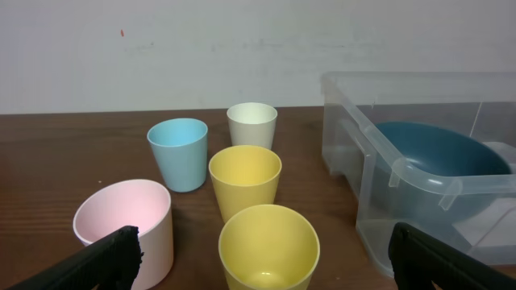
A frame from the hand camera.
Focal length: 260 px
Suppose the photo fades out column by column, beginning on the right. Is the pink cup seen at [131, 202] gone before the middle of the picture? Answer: no
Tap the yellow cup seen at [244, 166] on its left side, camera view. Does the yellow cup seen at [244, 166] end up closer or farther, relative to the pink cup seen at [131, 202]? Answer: farther
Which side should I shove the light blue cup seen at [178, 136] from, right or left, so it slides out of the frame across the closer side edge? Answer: right
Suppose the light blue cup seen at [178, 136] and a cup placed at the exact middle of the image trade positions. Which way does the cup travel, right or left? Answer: left
